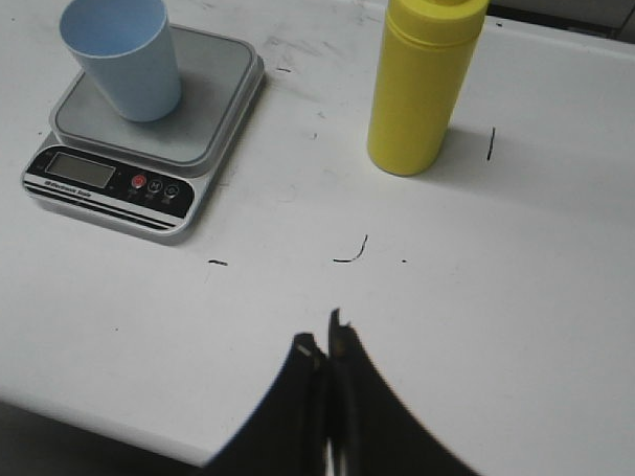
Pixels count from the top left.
Q1. Give me the range from the camera to the spot at [140, 330].
A) 83.4cm
B) 38.6cm
C) 180.3cm
D) 389.8cm
A1. B

Q2. which is deeper the spot at [574, 271] or the spot at [479, 106]
A) the spot at [574, 271]
B) the spot at [479, 106]
A2. B

Q3. how far is the spot at [598, 116] from the spot at [468, 47] in real life
A) 36.0cm
B) 22.8cm
C) 14.5cm
A3. B

Q4. Which sits closer to the camera, the spot at [468, 47] or the spot at [30, 301], in this frame?
A) the spot at [30, 301]
B) the spot at [468, 47]
A4. B

Q5. If I'm looking through this camera, how far away is the spot at [341, 20]?
A) 78.9cm
B) 115.4cm
C) 53.9cm
A5. C

Q6. Taking depth into account, what's the distance between the spot at [574, 271] and the spot at [479, 106]?
A) 37.1cm
B) 78.2cm
C) 17.6cm
D) 164.6cm
A6. C

Q7. How far into the scene is the spot at [598, 116], counting from the camera?
A) 48.1cm
B) 124.4cm
C) 77.3cm
A7. A

